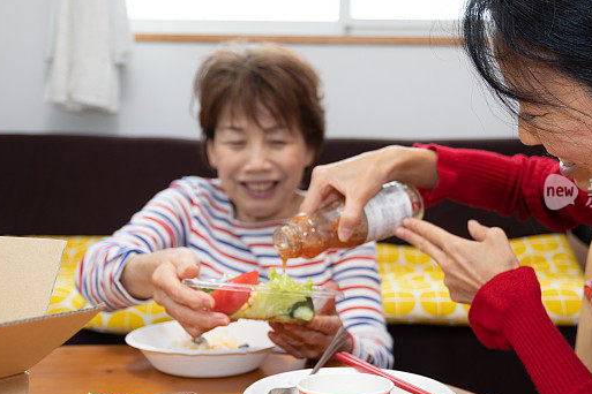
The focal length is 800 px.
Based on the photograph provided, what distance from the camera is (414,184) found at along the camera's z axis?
138 cm

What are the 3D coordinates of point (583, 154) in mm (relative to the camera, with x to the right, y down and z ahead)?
(340, -50, 926)

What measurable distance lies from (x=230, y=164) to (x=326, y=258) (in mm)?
301

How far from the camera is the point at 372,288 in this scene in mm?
1594

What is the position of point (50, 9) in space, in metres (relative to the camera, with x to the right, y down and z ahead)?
(-1.00, -0.76, 3.30)

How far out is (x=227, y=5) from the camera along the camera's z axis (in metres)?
3.38

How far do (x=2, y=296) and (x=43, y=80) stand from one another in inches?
114

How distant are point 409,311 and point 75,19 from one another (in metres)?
1.78

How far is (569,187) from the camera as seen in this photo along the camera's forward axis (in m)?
1.39

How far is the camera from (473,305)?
103 centimetres

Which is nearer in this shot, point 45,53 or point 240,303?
point 240,303

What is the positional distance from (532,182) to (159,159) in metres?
1.71

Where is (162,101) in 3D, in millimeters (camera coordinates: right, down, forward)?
(-554, -395, 3332)

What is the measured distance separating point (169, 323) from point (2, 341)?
773 mm

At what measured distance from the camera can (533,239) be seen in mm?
2823

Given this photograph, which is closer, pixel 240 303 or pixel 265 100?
pixel 240 303

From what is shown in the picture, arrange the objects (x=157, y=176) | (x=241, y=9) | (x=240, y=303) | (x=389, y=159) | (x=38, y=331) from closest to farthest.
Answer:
(x=38, y=331), (x=240, y=303), (x=389, y=159), (x=157, y=176), (x=241, y=9)

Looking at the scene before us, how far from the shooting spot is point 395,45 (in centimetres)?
329

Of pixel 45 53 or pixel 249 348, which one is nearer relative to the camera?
pixel 249 348

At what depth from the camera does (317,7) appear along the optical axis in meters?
3.38

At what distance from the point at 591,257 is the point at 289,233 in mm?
755

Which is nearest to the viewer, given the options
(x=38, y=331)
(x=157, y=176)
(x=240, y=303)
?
(x=38, y=331)

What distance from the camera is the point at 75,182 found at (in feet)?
9.43
